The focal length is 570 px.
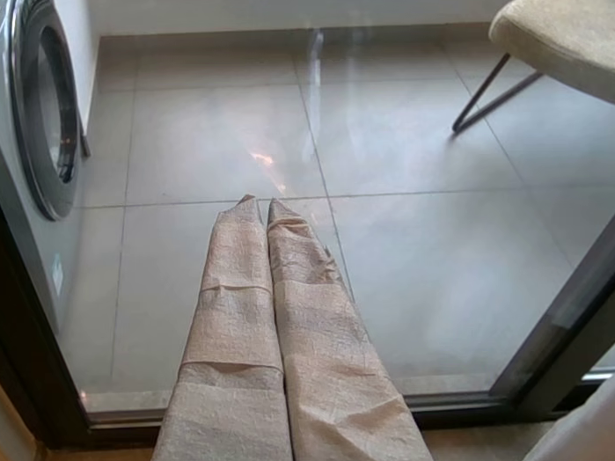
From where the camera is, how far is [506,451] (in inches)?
47.67

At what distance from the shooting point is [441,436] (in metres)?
1.217

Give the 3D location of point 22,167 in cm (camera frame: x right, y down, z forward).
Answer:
(-48.5, -10.7, 93.3)

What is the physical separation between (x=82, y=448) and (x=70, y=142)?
0.661 meters

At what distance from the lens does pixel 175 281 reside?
1.384m

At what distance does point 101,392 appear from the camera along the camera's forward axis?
1184 millimetres

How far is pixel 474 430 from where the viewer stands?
123.3 cm

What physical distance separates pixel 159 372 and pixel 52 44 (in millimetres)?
740

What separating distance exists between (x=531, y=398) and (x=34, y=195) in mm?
993

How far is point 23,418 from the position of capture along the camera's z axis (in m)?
0.940

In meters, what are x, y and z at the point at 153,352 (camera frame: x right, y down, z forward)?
(-0.344, 0.279, 1.258)

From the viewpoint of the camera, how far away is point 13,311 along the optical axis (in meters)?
0.740

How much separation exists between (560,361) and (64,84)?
1119 mm

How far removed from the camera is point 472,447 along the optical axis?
1.209m

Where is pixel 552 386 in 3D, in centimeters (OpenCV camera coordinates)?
(43.3, 28.3, 109.4)

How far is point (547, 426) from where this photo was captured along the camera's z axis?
4.043 ft

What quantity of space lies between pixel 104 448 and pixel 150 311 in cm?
33.8
